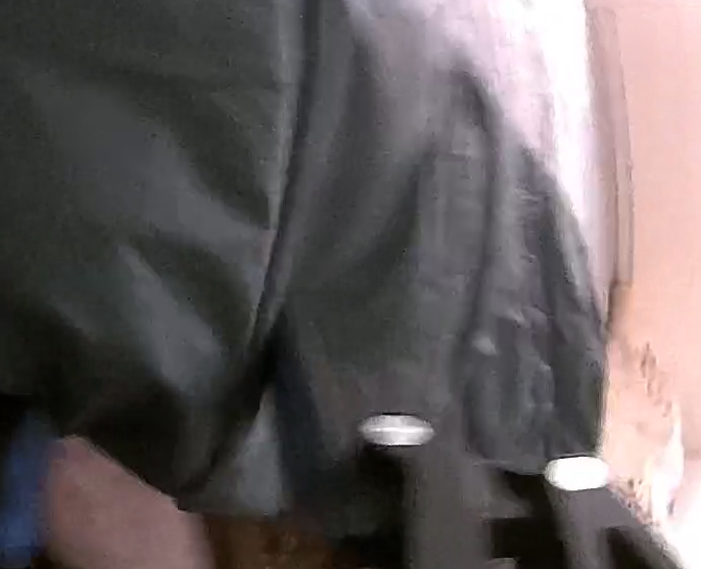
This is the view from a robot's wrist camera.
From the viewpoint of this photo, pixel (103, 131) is 7.1 cm away.
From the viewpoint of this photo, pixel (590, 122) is 125.2 cm away.
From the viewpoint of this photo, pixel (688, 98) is 180.0 cm away.
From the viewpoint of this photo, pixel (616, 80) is 186.6 cm away.
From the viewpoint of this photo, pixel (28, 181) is 6.5 cm away.
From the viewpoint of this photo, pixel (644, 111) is 186.9 cm away.
